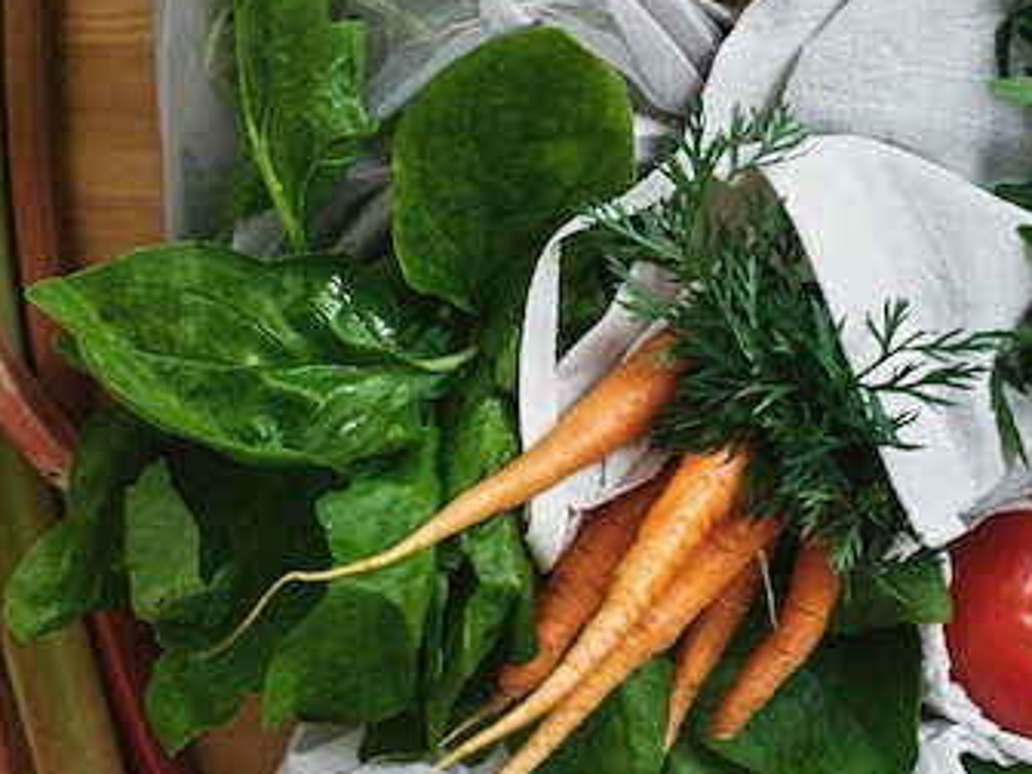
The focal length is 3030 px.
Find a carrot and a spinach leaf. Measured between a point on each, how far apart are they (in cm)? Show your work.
Carrot: at (520, 477), depth ≈ 90.3 cm
Spinach leaf: at (256, 351), depth ≈ 90.3 cm
Offset across the image ≈ 8.7 cm
Depth offset = 90.3 − 90.3 = 0.0 cm
Total distance = √(offset across the image² + depth offset²) = √(8.7² + 0.0²) = 8.7 cm
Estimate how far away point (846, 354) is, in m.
0.897
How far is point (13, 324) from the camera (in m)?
1.027
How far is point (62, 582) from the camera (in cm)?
93.7
